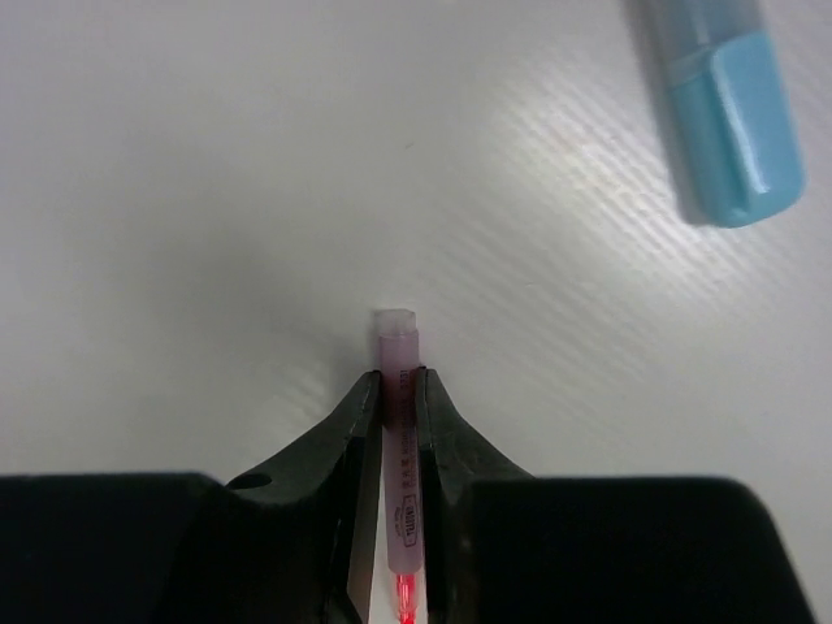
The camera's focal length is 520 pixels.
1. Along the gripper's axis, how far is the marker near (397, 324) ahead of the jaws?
1 cm.
